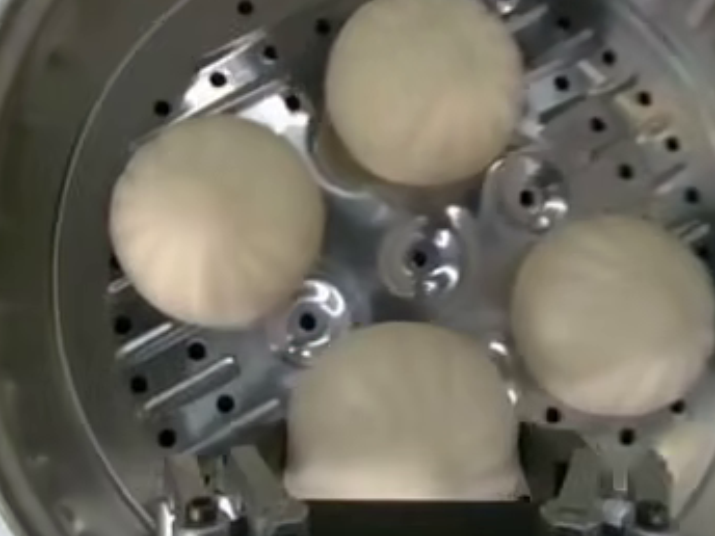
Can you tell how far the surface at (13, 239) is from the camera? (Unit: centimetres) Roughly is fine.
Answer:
23
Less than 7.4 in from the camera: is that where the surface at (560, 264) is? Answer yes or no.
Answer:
no
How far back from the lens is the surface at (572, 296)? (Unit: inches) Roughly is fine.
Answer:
9
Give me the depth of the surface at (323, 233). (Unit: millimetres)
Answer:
270
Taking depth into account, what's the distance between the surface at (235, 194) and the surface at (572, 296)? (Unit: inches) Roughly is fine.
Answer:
5
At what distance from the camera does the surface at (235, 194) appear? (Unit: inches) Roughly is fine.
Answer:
9
